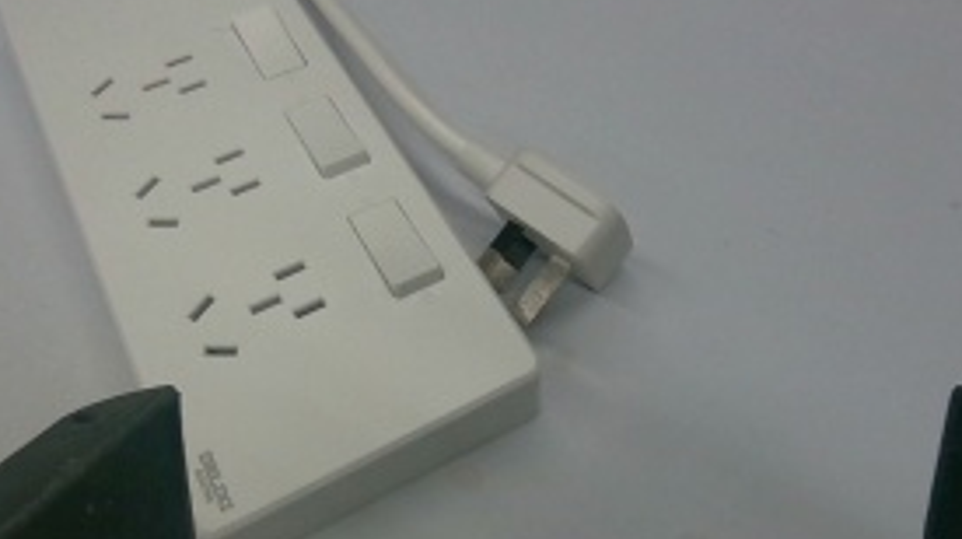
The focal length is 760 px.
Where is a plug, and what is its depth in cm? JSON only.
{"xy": [564, 225], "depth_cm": 19.0}
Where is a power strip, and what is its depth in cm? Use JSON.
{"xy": [302, 299], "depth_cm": 18.9}
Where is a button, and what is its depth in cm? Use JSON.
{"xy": [386, 232], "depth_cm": 19.7}
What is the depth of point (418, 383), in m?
0.179
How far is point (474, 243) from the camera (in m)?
0.228
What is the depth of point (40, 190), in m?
0.238
